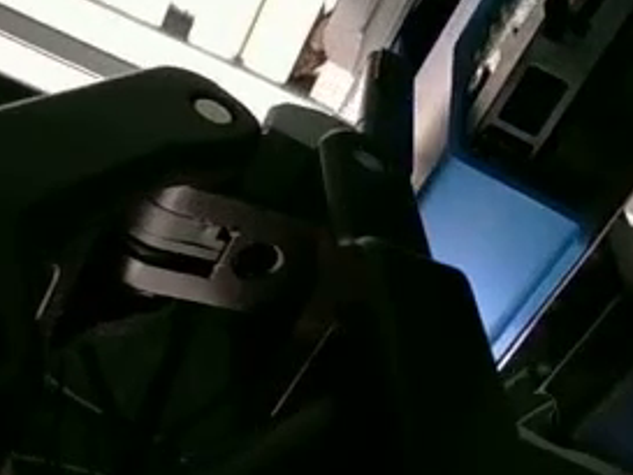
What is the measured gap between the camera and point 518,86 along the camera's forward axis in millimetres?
109

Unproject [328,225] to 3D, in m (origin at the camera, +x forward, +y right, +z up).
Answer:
(0.106, 0.001, 0.001)

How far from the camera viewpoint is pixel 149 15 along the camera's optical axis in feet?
0.904

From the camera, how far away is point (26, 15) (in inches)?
11.11

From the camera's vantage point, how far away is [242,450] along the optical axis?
78 mm

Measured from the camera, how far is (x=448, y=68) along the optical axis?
0.443ft

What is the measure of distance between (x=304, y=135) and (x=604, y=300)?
0.160 ft

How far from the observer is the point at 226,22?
10.79 inches

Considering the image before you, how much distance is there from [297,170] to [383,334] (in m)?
0.036

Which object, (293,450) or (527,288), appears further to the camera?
(527,288)

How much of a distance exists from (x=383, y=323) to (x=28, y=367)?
0.032 meters

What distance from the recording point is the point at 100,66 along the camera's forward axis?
0.944ft

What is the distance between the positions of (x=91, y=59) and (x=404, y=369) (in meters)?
0.228

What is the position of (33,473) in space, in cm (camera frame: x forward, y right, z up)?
(7.7, -2.3, -1.9)

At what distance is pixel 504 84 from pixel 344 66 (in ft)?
0.541

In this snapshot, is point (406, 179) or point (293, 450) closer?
point (293, 450)

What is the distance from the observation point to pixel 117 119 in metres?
0.101

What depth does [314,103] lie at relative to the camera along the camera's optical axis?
0.936ft

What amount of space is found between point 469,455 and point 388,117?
7.5 centimetres

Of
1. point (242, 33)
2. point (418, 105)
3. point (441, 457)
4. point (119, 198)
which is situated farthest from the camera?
point (242, 33)

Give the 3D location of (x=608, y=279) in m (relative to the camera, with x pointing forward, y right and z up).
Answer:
(0.130, 0.042, -0.006)

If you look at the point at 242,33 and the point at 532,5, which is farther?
the point at 242,33

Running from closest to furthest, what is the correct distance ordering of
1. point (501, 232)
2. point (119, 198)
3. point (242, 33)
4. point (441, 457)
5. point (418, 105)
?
1. point (441, 457)
2. point (119, 198)
3. point (501, 232)
4. point (418, 105)
5. point (242, 33)
